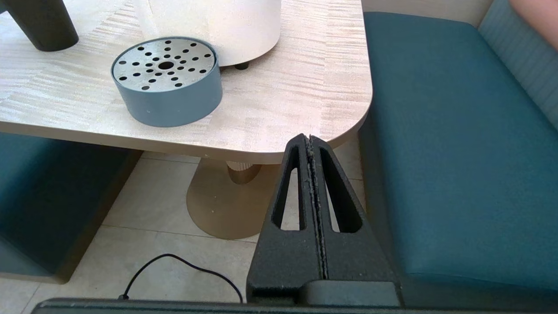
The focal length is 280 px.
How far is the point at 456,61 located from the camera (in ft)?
3.331

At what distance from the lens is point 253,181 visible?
1168mm

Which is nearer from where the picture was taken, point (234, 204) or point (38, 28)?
point (38, 28)

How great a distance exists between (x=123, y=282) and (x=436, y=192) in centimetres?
95.6

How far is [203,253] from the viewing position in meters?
0.974

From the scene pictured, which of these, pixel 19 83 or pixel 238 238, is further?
pixel 238 238

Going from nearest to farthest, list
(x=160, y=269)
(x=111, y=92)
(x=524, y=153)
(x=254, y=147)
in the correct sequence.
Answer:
(x=254, y=147), (x=111, y=92), (x=524, y=153), (x=160, y=269)

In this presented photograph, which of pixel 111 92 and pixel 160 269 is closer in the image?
pixel 111 92

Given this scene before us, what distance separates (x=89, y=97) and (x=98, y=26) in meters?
0.201

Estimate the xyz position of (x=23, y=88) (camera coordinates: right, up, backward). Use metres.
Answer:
(-0.335, 0.089, -0.370)

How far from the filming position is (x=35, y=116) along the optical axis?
1.102 feet

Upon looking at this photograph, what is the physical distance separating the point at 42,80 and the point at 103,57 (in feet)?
0.276

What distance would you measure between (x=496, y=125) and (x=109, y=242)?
1.289 metres

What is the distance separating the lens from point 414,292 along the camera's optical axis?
1.945ft

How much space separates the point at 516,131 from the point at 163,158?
126.4cm

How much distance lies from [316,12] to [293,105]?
0.290m

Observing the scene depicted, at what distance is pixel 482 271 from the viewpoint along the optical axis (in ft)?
1.741

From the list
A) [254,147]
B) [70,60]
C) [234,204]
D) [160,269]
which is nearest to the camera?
[254,147]

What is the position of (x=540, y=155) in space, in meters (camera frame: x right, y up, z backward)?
(0.686, 0.004, -0.733)

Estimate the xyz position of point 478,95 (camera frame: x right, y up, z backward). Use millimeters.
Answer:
(630, 194, -886)

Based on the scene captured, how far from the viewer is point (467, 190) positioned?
647 mm

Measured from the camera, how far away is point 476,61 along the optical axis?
1020mm

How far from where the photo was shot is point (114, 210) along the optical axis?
107.1cm
